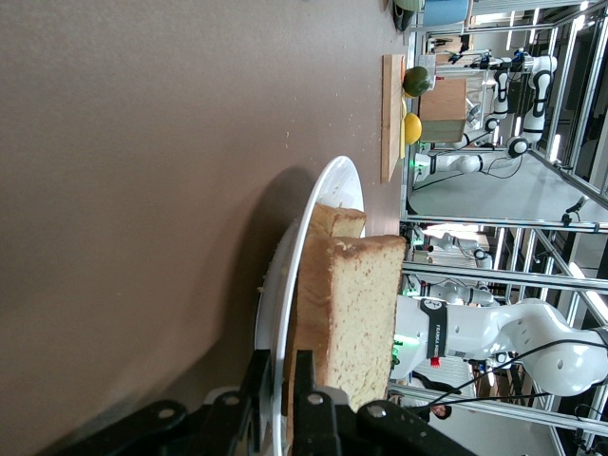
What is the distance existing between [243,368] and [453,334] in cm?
65.8

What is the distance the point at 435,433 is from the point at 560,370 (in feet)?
2.304

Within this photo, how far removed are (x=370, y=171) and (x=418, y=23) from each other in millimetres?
609

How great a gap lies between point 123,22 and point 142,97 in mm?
20

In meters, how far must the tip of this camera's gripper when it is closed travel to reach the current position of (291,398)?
0.017

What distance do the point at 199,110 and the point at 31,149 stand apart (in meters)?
0.068

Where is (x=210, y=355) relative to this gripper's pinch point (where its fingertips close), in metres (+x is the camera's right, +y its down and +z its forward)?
(-0.031, -0.009, -0.006)

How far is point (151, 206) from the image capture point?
0.118 m

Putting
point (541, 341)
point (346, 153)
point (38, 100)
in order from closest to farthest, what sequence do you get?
point (38, 100) < point (346, 153) < point (541, 341)

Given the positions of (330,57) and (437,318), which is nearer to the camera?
(330,57)

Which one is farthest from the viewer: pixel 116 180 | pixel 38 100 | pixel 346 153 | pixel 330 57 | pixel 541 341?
pixel 541 341

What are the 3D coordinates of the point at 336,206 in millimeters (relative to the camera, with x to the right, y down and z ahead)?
(22, -19, 271)

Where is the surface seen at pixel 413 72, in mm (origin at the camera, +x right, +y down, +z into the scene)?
(260, -389, 891)

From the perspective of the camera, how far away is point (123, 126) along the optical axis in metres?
0.105

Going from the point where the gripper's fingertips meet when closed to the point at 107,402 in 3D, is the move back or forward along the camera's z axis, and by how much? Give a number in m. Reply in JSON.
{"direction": "back", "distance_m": 0.059}

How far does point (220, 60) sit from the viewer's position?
151 mm

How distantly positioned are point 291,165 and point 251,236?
6.9cm

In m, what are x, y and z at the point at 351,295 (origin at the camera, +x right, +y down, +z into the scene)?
(0.022, 0.032, 0.185)

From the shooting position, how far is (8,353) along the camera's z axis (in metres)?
0.079

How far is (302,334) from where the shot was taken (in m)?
0.172

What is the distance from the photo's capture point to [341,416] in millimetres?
116

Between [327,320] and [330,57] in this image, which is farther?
[330,57]

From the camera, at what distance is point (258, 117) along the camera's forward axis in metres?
0.189

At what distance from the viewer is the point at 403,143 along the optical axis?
97.5cm

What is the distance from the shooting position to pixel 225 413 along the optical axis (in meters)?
0.110

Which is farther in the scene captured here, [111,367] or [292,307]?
[292,307]

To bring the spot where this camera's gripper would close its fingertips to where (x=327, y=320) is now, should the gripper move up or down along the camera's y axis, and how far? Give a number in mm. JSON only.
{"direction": "up", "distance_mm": 22}
